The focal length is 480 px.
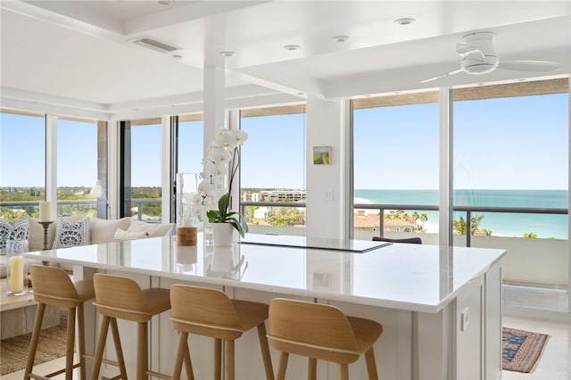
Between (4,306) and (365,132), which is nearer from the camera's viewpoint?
(4,306)

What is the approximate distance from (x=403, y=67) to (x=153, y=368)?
12.5 ft

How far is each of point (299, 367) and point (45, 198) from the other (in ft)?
20.8

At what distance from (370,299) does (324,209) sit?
449 centimetres

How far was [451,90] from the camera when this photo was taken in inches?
211

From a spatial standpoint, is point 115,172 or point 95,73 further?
point 115,172

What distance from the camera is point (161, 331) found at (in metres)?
2.76

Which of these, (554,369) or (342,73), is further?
(342,73)

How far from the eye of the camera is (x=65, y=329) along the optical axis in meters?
4.26

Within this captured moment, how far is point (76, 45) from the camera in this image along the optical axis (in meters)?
4.54

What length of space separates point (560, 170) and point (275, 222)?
3.57 metres

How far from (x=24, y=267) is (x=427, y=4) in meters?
3.92

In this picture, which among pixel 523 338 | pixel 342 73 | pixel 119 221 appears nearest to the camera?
pixel 523 338

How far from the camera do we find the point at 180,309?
2.11 m

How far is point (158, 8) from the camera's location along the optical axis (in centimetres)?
325

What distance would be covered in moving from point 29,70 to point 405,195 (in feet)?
15.0

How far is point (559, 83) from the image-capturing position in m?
4.82

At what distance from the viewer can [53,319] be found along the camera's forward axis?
4.30 m

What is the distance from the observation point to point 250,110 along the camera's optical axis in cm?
705

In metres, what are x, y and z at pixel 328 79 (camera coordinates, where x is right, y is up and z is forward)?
(0.51, 1.29, 5.68)

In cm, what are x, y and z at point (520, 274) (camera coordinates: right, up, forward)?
(242, -87, 498)

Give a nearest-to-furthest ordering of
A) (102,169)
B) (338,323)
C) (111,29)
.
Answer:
(338,323) < (111,29) < (102,169)

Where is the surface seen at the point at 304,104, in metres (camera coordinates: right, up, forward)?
(0.26, 1.15, 6.53)
